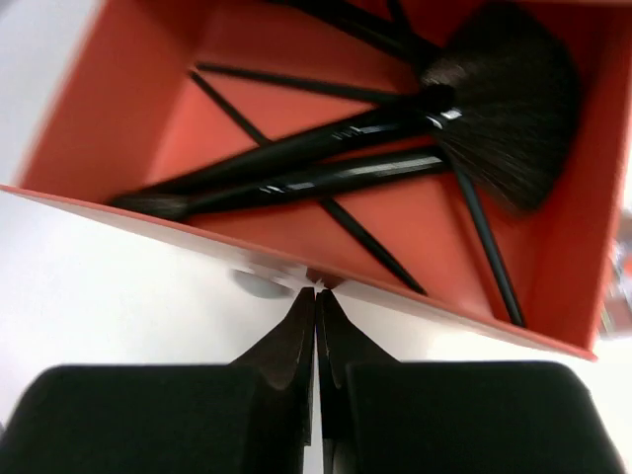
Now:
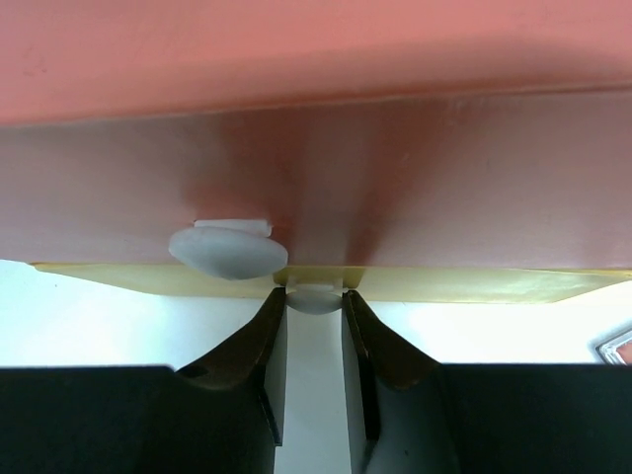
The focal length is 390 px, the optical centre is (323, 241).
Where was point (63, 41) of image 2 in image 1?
out of view
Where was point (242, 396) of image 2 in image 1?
on the gripper
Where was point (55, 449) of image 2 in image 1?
on the gripper
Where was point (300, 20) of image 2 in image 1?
out of view
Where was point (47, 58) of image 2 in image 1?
out of view
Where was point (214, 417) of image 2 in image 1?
on the gripper
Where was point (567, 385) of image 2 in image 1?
on the gripper
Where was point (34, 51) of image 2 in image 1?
out of view
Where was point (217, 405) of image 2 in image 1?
on the gripper
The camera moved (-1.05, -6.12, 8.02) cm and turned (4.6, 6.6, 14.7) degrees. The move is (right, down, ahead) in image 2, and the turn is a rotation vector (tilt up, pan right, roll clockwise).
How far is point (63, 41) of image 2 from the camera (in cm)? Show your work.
Match in image 1: out of view, so can't triangulate
Estimated depth ≈ 5.2 cm
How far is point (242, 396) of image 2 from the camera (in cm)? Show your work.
Match in image 1: it moves with the camera, so can't triangulate
Estimated depth ≈ 5.7 cm
